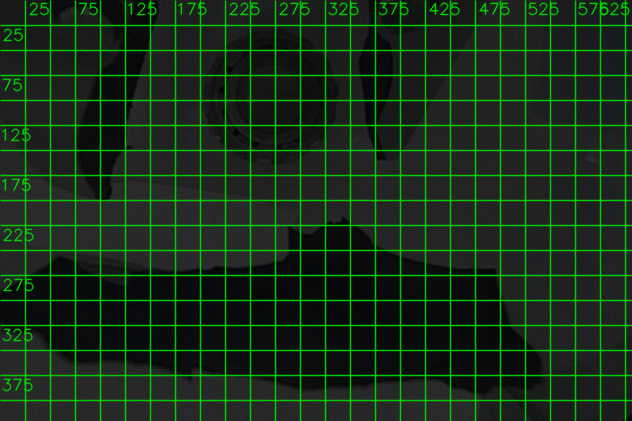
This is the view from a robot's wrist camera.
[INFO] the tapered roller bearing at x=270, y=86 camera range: 151 millimeters.
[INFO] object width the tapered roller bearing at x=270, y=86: 36 millimeters.
